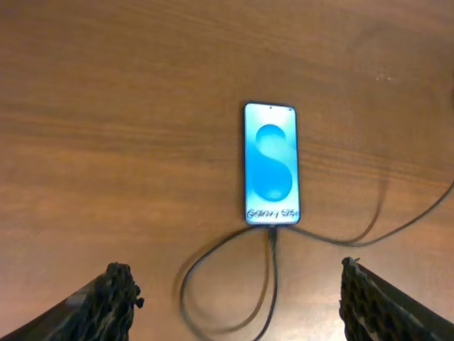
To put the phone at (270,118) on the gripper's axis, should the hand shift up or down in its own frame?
Down.
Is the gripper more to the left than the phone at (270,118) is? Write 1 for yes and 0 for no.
1
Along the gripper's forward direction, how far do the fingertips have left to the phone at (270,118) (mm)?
327mm forward.
